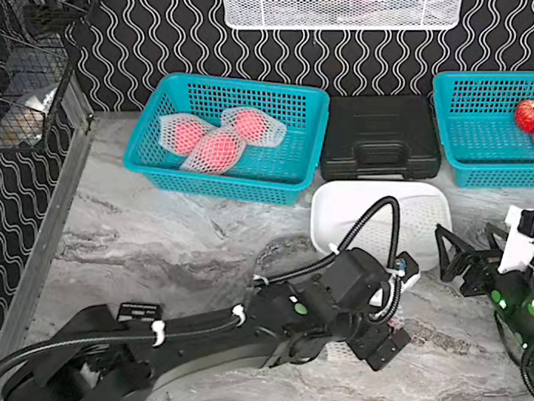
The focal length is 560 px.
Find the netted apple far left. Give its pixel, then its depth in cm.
(180, 131), 109.9 cm
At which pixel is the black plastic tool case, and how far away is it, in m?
(368, 138), 1.114 m
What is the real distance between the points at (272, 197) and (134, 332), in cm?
57.3
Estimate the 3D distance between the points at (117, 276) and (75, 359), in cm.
51.2
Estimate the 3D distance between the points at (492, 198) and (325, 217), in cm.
32.5
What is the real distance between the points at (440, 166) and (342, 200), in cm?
21.6
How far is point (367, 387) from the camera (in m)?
0.87
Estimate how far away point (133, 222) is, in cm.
106.8
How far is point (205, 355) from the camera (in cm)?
51.2
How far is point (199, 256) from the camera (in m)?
1.02
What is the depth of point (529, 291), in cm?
66.2
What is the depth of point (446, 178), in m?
1.13
